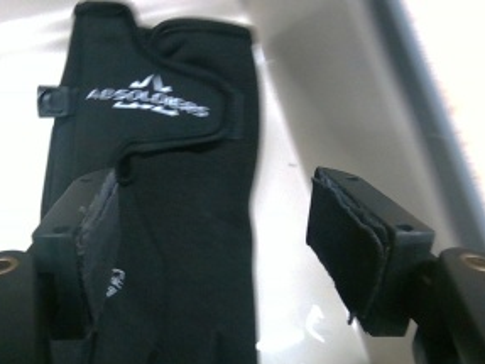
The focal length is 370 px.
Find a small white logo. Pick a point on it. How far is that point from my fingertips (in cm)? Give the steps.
Where the fingertips would meet: at (207, 187), depth ≈ 10.8 cm
Small white logo: at (147, 95), depth ≈ 18.9 cm
Ahead = object depth - fingertip depth = 18.9 - 10.8 = 8.1 cm
Right of the fingertips ≈ -2.7 cm
Down from the fingertips ≈ -5.1 cm
Distance = √(ahead² + right² + down²) = √(8.1² + (-2.7)² + (-5.1)²) = 9.9 cm
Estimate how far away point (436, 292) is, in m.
0.070
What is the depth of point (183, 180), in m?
0.190
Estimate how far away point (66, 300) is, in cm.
7.6
